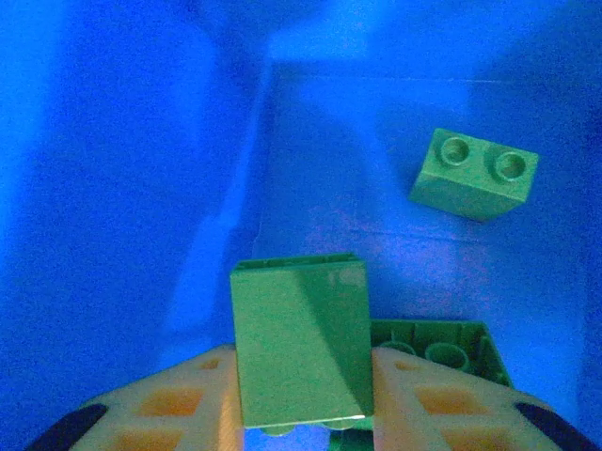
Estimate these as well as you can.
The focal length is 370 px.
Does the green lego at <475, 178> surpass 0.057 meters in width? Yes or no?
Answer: no
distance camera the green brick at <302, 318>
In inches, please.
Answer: approx. 3 inches
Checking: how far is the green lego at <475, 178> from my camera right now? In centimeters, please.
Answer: approx. 11 centimeters
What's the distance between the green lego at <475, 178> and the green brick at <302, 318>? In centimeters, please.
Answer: approx. 7 centimeters
